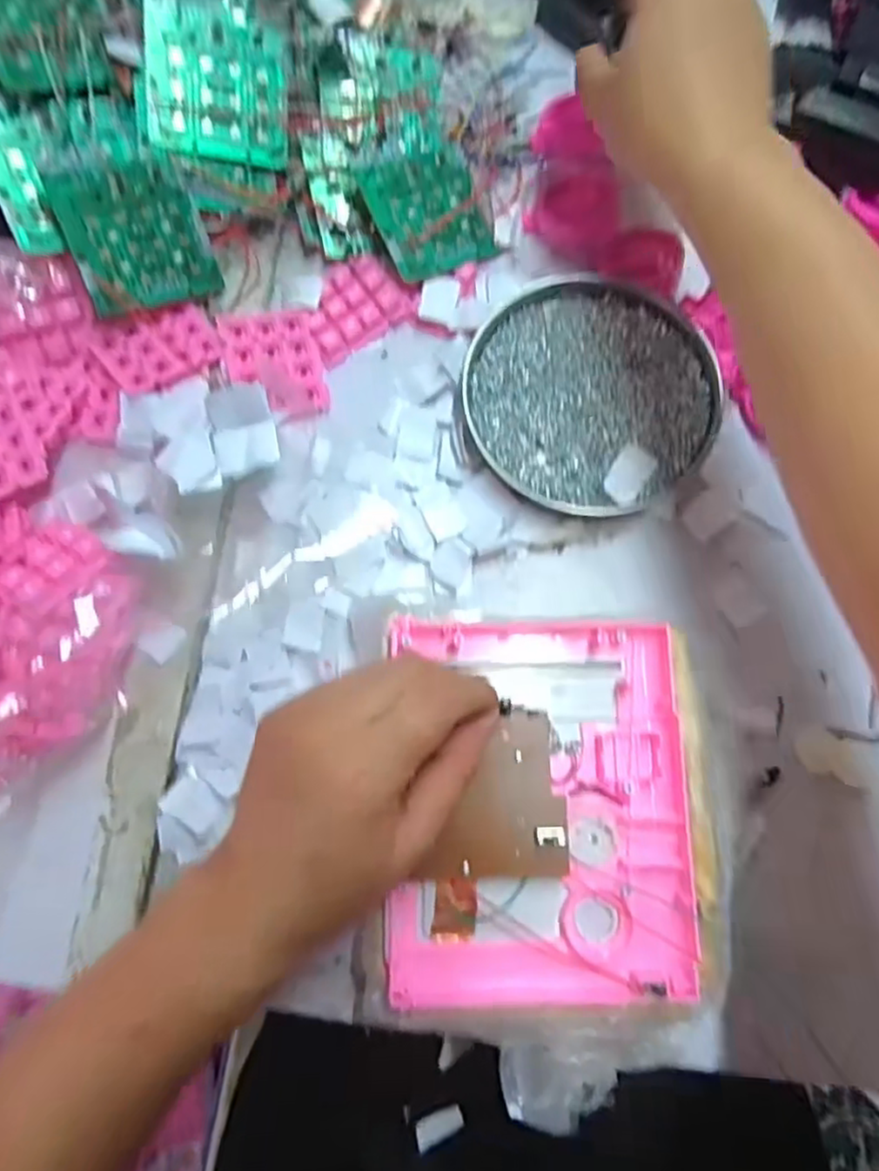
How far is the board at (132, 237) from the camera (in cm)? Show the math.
Opposite edges: (99, 158), (159, 308)
Actual size ≈ 8.4 cm
Size in pixels = √((159 - 99)² + (308 - 158)²) = 162 px
Focal length ≈ 690 px
Depth = focal length · actual size / size in pixels = 690 · 8.4 / 162 = 35.8 cm
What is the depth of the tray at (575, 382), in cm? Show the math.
Opposite edges: (459, 393), (723, 393)
Actual size ≈ 14.5 cm
Size in pixels = 723 - 459 = 264 px
Depth = focal length · actual size / size in pixels = 690 · 14.5 / 264 = 37.9 cm
